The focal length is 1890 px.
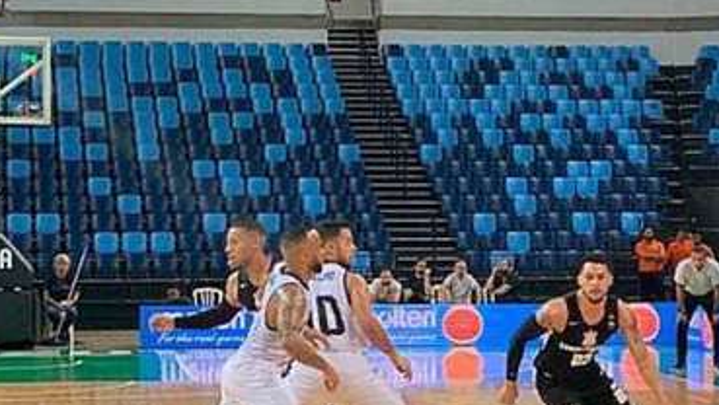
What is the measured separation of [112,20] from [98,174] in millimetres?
5317

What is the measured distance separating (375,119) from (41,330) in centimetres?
1106

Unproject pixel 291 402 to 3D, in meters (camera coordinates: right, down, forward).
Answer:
(-0.37, 1.07, 10.14)

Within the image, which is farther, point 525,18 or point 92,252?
point 525,18

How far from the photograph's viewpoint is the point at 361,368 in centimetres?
1057

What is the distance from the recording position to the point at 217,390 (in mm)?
20611

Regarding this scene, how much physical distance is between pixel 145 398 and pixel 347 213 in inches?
553

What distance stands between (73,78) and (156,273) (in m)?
6.58

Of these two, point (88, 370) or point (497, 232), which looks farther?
point (497, 232)

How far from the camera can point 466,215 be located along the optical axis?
111 ft

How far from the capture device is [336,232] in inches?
423

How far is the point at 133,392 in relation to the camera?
799 inches

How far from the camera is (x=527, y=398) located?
19.3 metres

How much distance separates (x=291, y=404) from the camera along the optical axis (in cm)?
1013

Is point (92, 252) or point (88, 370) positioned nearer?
point (88, 370)

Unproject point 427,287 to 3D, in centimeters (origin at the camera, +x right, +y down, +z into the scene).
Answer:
(108, 134, 2980)

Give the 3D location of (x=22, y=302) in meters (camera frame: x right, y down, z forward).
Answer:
(-4.74, 1.41, 26.63)

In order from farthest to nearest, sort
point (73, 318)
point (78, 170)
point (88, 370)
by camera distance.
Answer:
point (78, 170), point (73, 318), point (88, 370)

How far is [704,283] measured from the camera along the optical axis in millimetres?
22783

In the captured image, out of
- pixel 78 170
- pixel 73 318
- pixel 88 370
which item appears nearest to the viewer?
pixel 88 370

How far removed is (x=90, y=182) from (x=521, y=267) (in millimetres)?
7788

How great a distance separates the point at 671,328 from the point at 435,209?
6.63 meters

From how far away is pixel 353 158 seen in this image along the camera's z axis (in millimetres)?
34852
